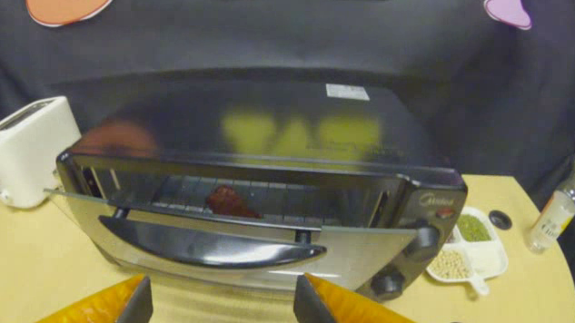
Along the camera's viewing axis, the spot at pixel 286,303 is 295 millimetres out.
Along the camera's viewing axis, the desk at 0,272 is 232 millimetres out.
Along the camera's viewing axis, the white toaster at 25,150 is 340 millimetres out.
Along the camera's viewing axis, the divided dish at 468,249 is 340 millimetres out.
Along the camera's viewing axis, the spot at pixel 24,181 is 342 millimetres out.
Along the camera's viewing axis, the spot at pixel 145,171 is 198 millimetres out.
